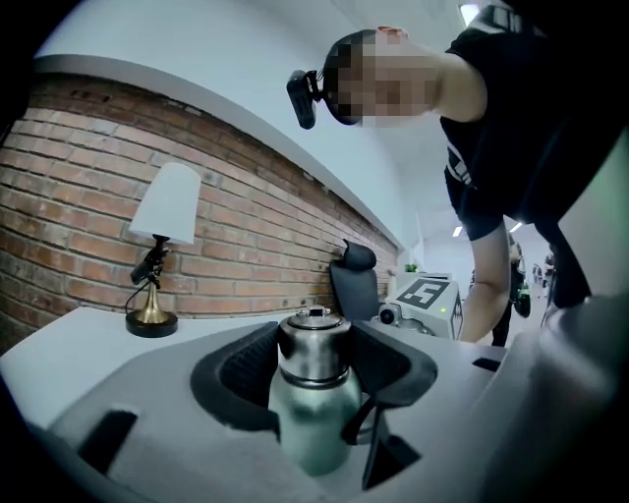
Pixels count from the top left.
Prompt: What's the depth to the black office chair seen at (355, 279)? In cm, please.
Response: 85.7 centimetres

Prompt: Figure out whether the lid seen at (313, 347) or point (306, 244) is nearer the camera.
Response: the lid seen at (313, 347)

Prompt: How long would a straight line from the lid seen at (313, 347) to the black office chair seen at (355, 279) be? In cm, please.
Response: 82.4 centimetres

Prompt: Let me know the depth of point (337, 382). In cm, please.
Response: 7.8 centimetres

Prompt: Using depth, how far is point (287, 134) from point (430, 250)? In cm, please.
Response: 379.3 centimetres

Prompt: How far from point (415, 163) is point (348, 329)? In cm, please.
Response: 277.0 centimetres

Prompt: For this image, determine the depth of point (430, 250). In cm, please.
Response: 296.2 centimetres

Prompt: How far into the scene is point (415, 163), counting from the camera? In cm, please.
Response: 187.4 centimetres

